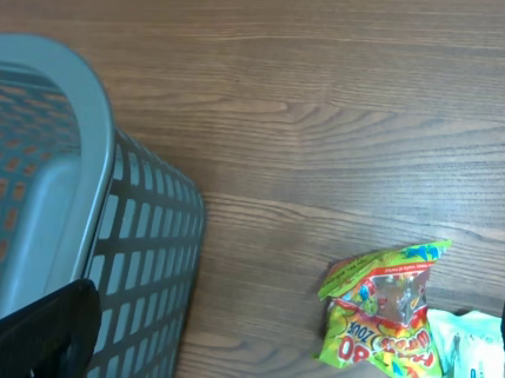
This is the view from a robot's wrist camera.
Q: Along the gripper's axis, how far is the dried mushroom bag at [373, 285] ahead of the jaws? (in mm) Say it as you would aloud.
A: Two hundred twenty-two millimetres
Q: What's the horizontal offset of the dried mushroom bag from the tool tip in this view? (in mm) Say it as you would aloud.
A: Seventy-nine millimetres to the right
